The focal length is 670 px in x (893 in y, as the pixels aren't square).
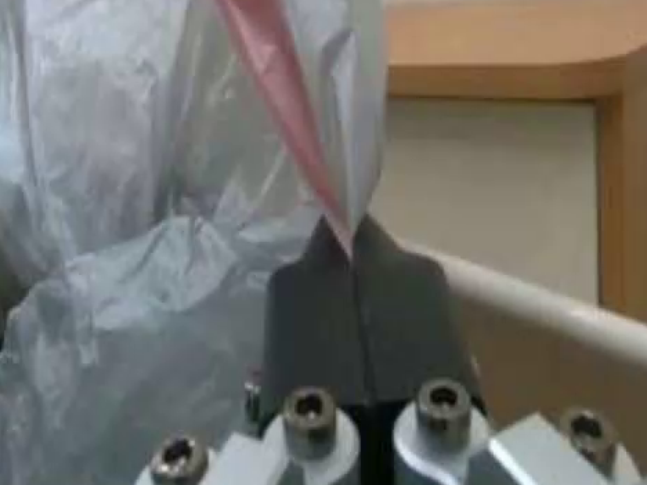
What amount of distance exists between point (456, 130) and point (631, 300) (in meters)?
0.10

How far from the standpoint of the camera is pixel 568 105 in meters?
0.31

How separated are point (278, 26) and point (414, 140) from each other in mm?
254

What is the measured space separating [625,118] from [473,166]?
0.251 feet

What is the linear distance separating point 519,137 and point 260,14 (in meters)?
0.23

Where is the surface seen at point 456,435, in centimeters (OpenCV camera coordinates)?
(1.8, 1.9, 9.3)

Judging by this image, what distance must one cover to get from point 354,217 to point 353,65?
0.02m

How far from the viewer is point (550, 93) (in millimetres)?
299

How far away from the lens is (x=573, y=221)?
323 mm

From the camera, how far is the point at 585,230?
32.0 centimetres

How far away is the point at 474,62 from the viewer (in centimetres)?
31.8

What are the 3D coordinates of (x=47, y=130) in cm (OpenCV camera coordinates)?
(-7.2, -2.2, 17.1)

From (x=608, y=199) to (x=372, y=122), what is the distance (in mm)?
220

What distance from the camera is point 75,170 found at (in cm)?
16.9

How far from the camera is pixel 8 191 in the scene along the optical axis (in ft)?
0.58

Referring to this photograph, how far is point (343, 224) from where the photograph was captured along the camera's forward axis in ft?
0.40

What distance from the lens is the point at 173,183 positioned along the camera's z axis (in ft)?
0.54

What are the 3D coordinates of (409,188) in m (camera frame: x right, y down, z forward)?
(0.048, -0.023, 0.381)
